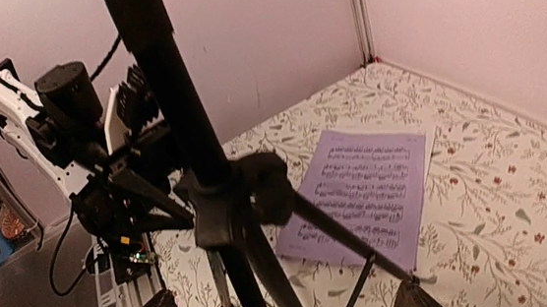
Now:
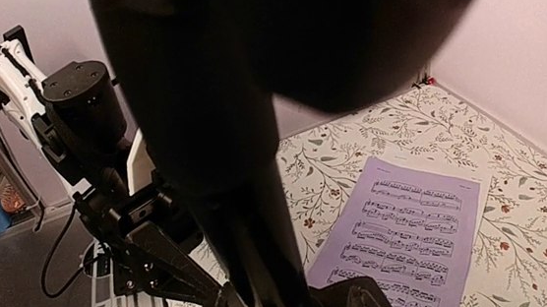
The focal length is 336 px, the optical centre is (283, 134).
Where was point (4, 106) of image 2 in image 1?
[2, 130]
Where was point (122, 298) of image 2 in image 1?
[124, 285]
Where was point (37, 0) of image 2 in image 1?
[17, 38]
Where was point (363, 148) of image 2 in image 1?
[318, 124]
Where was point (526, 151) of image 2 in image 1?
[468, 101]
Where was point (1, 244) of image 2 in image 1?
[7, 269]
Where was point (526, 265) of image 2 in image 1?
[477, 193]
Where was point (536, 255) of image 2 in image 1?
[485, 183]
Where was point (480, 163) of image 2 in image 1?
[424, 118]
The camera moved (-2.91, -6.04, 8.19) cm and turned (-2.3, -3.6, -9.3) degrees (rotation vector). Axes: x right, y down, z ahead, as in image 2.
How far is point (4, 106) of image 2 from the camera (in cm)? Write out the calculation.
Match in image 1: (2, 130)
Lens distortion: too large to triangulate
Estimated depth ≈ 38.4 cm
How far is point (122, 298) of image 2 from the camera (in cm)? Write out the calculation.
Match in image 1: (124, 285)
Lens distortion: too large to triangulate
Estimated depth ≈ 43.9 cm
